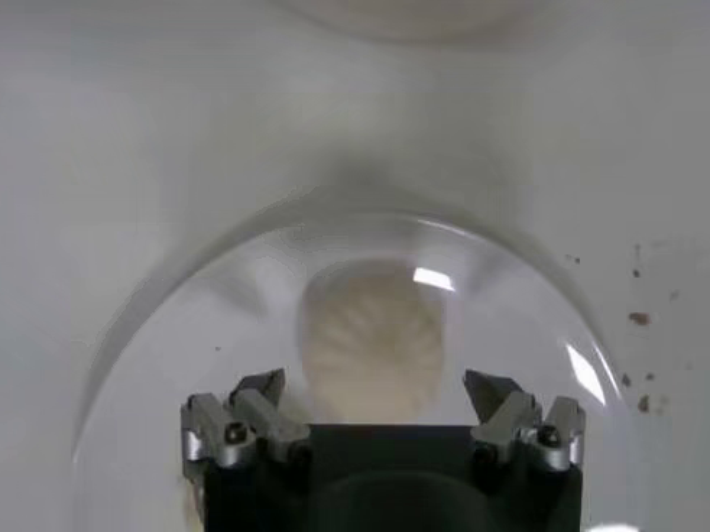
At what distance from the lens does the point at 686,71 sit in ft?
1.066

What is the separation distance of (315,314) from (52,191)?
0.162m

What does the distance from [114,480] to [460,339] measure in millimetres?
206

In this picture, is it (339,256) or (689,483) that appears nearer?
(339,256)

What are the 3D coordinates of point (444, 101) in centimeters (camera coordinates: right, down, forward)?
(5.6, -10.3, 29.7)

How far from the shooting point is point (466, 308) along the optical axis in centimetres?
28.6

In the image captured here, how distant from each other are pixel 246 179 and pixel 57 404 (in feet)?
0.528

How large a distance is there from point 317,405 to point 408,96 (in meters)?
0.195

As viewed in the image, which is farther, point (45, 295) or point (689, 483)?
point (689, 483)

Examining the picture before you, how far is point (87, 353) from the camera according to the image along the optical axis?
0.259m

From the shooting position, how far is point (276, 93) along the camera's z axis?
28.2 cm

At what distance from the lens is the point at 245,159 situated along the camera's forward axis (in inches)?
10.91

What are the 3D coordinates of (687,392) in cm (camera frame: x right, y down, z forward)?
(22.0, 8.4, 31.1)

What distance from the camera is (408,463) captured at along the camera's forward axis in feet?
0.472

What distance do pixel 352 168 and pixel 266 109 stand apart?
61 millimetres

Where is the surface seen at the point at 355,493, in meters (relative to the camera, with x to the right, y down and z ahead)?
(0.000, 0.062, 0.129)

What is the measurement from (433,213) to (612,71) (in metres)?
0.160

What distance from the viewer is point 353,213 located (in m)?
0.283

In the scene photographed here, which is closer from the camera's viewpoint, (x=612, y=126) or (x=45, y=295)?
(x=45, y=295)

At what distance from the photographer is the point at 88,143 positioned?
0.872 feet

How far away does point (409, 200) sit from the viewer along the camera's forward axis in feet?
0.953
